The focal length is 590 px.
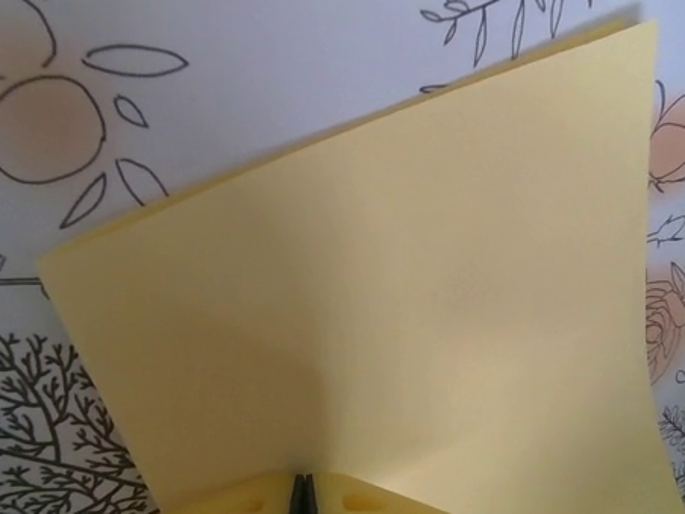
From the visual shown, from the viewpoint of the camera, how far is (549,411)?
11.5cm

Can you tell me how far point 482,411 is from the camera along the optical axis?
106 mm

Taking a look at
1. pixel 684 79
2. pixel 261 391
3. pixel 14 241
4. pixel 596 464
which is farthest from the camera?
pixel 596 464

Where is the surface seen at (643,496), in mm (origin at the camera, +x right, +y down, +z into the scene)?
(70, 56, 141)

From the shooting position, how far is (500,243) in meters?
0.10

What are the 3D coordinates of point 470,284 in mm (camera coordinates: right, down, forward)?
(20, 4, 97)

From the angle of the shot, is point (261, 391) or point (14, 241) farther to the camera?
point (261, 391)

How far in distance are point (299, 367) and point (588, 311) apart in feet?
0.19

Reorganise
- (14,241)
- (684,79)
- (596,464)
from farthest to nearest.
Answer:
1. (596,464)
2. (684,79)
3. (14,241)

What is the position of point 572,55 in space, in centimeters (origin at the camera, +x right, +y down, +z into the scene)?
(3.5, -3.1, 9.4)

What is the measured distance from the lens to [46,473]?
0.235 feet

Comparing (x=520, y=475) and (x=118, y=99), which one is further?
(x=520, y=475)

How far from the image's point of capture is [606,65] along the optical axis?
0.323ft

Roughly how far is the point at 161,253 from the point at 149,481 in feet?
0.11

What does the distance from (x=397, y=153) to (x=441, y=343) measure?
32 millimetres

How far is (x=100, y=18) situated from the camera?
0.06 meters

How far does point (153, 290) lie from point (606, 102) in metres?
0.08

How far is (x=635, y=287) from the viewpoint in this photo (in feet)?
0.39

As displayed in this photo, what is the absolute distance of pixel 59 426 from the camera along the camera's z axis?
0.233 ft

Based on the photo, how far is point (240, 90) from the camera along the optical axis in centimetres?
7.1

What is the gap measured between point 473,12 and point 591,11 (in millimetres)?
22

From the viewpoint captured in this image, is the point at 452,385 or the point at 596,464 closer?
the point at 452,385
